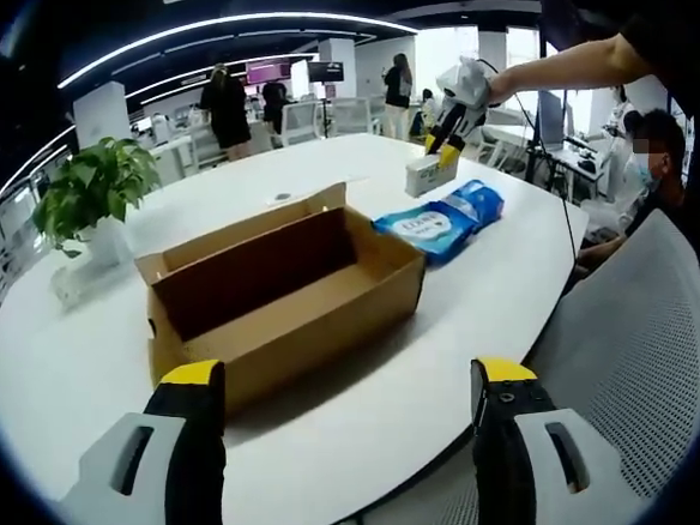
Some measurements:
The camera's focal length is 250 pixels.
Input: How far from the camera would you say the point at 307,126 is (m)?
Output: About 2.49 meters.
Input: Nearer to camera: the point at 373,41, or the point at 392,429?
Output: It looks like the point at 392,429 is nearer.
Input: How far away from the viewer does the point at 248,138 sit (m)?
Output: Estimated at 2.49 meters.
Input: What's the range from the camera to the point at 215,133 (m)?
Output: It's about 2.28 meters away.
Input: Looking at this photo, what's the depth of the point at 254,79 (m)?
Output: Approximately 2.51 meters.
Input: So how far is the point at 307,126 from the point at 215,133 (m)?
Output: About 1.07 meters apart.
Input: the depth at the point at 282,101 (m)?
Output: About 2.32 meters.
